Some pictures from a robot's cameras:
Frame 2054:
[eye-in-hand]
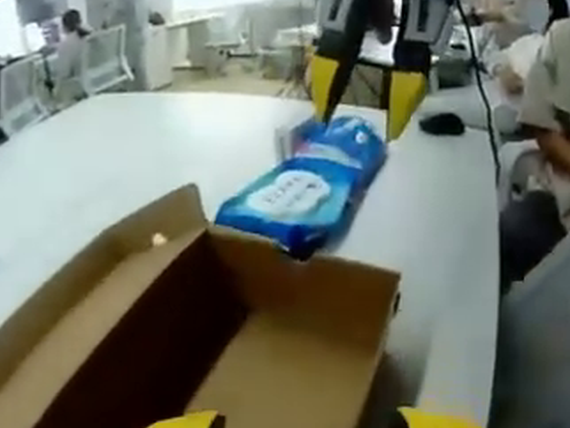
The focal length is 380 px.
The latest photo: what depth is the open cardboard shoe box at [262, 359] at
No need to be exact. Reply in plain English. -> The depth at the open cardboard shoe box at [262, 359] is 286 millimeters.
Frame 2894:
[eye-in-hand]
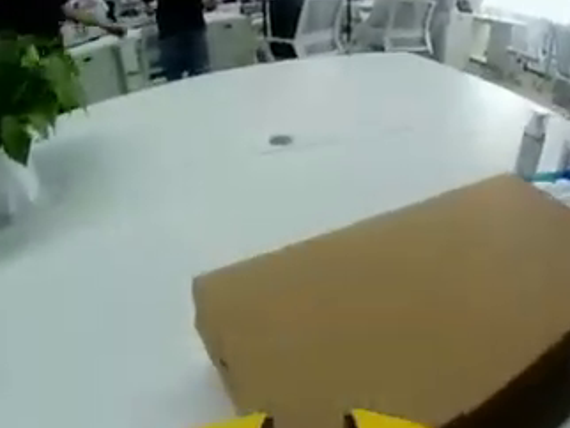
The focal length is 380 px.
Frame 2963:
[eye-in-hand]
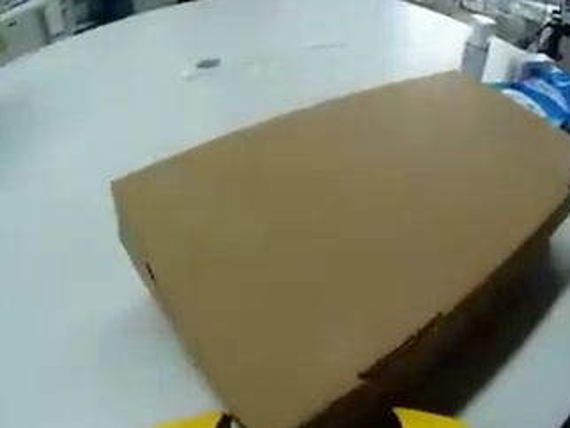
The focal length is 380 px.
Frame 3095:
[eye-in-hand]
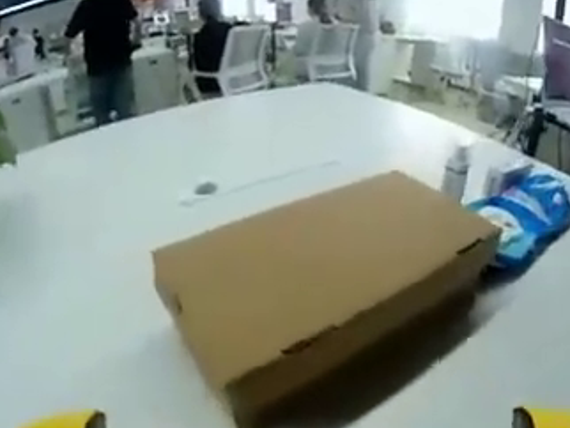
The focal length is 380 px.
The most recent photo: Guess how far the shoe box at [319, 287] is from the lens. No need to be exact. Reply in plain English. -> Looking through the camera, the shoe box at [319, 287] is about 272 millimeters away.
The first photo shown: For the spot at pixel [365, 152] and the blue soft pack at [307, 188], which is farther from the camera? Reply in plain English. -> Out of the spot at pixel [365, 152] and the blue soft pack at [307, 188], the one further from the camera is the spot at pixel [365, 152].
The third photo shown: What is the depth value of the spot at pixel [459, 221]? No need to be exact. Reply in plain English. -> The camera is separated from the spot at pixel [459, 221] by 161 millimeters.
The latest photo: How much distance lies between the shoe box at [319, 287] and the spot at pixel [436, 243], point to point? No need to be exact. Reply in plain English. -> distance from the shoe box at [319, 287] to the spot at pixel [436, 243] is roughly 121 millimeters
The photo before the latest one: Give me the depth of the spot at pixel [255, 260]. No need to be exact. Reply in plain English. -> From where the picture was taken, the spot at pixel [255, 260] is about 144 millimeters away.
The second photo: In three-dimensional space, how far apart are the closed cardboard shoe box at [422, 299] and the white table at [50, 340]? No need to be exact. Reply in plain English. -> Measured in 3D, the distance from the closed cardboard shoe box at [422, 299] to the white table at [50, 340] is 334 millimeters.
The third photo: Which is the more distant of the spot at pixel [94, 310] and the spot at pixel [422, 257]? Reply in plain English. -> Between the spot at pixel [422, 257] and the spot at pixel [94, 310], the one that lies farther from the camera is the spot at pixel [94, 310].
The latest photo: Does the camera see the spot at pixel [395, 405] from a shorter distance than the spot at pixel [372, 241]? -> Yes.
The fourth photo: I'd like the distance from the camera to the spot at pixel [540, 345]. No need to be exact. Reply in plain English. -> The distance between the lens and the spot at pixel [540, 345] is 306 millimeters.
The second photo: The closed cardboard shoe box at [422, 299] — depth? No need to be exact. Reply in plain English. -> The closed cardboard shoe box at [422, 299] lies at roughly 197 millimeters from the camera.
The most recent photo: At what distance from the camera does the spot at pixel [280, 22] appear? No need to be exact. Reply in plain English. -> From the lens, the spot at pixel [280, 22] is about 3592 millimeters away.
